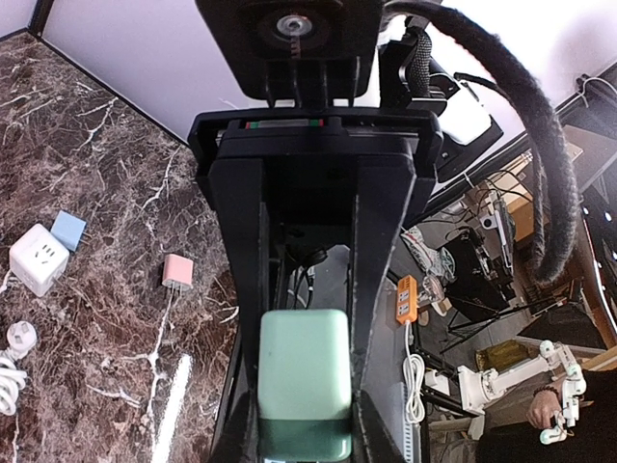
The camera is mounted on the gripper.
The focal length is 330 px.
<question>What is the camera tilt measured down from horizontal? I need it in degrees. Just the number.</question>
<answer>33</answer>
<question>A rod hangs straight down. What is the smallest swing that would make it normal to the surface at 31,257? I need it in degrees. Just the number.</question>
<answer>5</answer>
